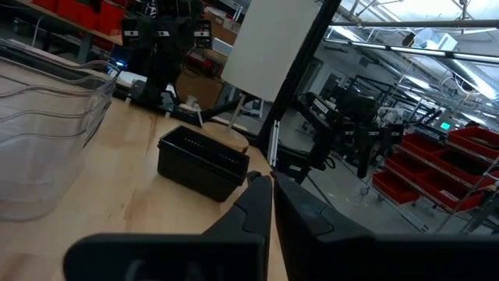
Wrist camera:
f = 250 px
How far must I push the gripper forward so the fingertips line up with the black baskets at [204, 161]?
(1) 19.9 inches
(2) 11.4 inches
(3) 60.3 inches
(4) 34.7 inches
(2) 11.4 inches
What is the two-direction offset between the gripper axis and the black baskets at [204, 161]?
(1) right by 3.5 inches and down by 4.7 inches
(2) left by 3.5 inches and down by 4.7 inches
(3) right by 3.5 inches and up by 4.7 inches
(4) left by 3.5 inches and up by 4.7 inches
(2) left by 3.5 inches and down by 4.7 inches
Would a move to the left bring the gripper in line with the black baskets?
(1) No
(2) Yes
(2) Yes
